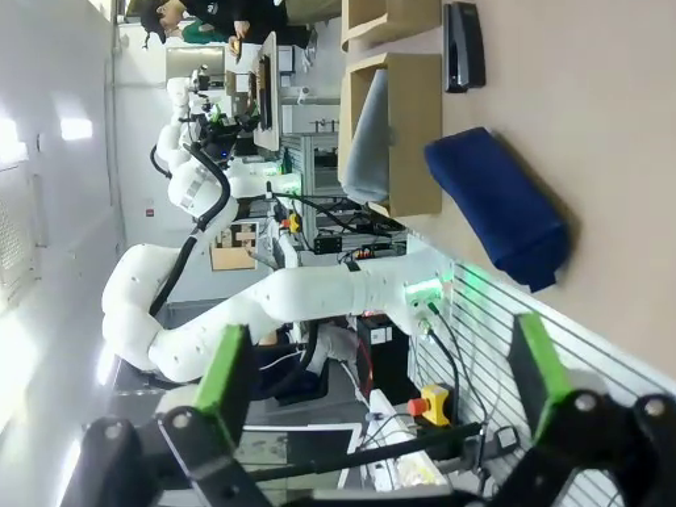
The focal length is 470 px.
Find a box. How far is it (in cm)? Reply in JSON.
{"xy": [414, 76], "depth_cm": 65.6}
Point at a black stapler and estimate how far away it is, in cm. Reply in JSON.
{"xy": [464, 65], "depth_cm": 55.6}
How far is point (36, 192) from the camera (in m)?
2.877
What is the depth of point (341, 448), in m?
0.976
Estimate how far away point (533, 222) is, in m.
0.431
